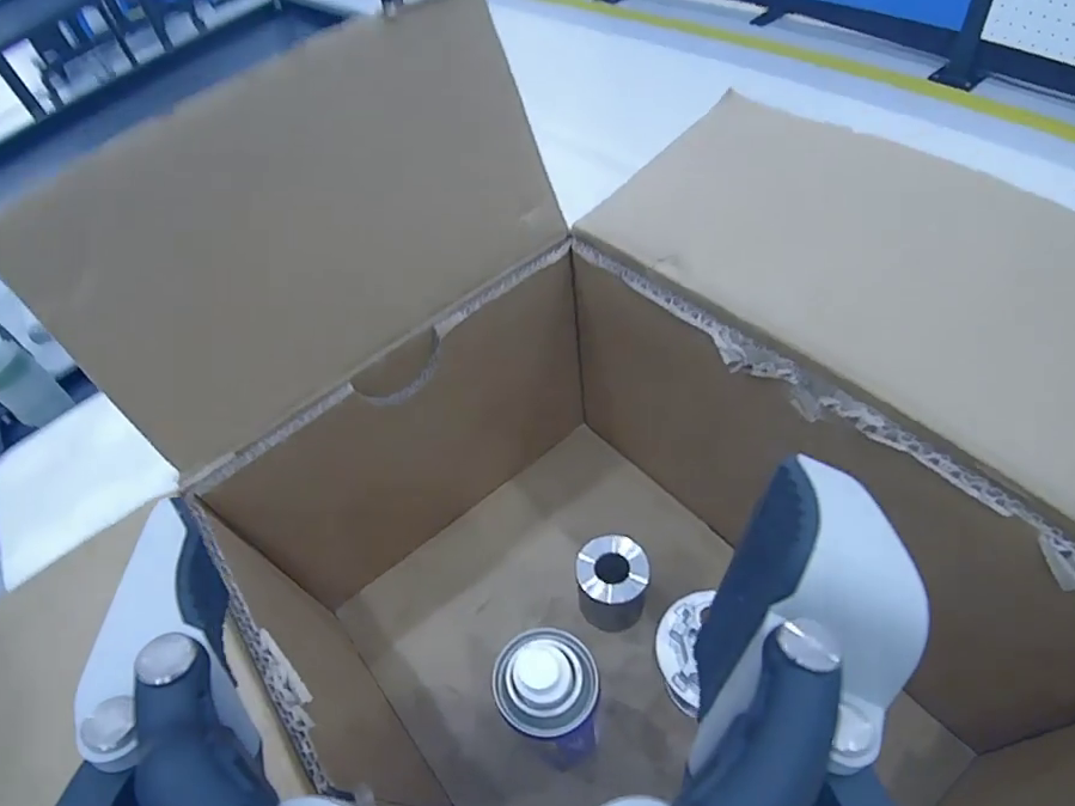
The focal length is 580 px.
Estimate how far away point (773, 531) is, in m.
0.088
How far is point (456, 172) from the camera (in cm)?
26.8
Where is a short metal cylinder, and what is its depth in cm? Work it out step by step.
Pixel: (610, 565)
Edge pixels: (612, 535), (612, 632)
Size in pixels = 632 − 535 = 97 px
True size ≈ 5.4 cm
Distance = focal length × true size / size in pixels = 580 × 5.4 / 97 = 32.3 cm
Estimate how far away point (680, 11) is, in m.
2.240
